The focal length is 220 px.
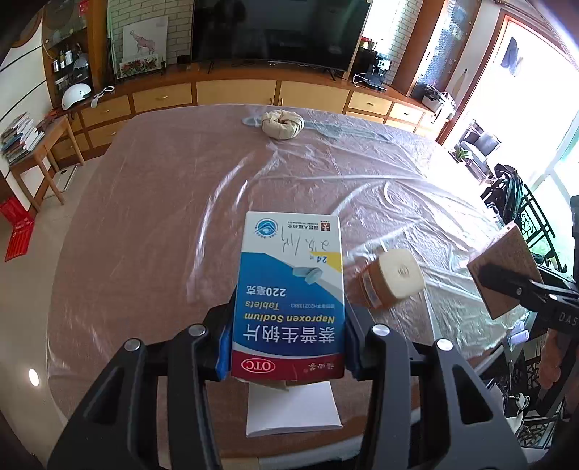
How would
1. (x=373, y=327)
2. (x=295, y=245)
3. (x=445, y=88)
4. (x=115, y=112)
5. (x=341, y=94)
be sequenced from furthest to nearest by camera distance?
(x=445, y=88) > (x=341, y=94) > (x=115, y=112) > (x=295, y=245) > (x=373, y=327)

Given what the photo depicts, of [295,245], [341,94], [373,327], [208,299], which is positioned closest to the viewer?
[373,327]

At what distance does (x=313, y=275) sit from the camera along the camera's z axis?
9.0cm

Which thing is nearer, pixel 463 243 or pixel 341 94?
pixel 463 243

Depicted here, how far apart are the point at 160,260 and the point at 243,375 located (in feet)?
0.459

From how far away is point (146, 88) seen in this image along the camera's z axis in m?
1.010

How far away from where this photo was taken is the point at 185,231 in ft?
0.621

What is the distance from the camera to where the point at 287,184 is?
243 mm

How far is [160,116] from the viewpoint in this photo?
0.296 metres

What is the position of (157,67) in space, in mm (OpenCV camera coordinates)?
(-958, -1245, 1072)

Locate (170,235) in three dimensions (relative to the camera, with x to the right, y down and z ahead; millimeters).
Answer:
(-107, -1, 185)

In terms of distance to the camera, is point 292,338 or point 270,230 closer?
point 292,338

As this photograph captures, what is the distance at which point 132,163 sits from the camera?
228 millimetres

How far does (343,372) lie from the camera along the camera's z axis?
74 millimetres

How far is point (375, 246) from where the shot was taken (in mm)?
217

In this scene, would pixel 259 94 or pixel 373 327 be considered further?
pixel 259 94

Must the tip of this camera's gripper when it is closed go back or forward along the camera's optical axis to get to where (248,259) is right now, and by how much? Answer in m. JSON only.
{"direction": "back", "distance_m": 0.039}

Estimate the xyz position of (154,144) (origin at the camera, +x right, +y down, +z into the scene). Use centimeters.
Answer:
(-18.6, -12.8, 25.2)

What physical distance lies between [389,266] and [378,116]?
2.032m

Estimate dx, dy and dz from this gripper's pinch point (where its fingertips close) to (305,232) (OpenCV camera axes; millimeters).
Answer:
(9, -36, -31)

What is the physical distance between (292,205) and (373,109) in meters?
1.911

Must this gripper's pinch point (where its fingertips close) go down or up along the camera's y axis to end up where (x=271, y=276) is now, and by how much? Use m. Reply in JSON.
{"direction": "up", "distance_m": 0.019}

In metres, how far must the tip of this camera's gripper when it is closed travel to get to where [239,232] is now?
0.089

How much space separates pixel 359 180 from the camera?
27.1cm

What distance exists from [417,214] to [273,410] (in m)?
0.278

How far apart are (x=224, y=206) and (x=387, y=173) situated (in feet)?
0.761

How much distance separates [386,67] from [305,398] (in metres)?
2.187
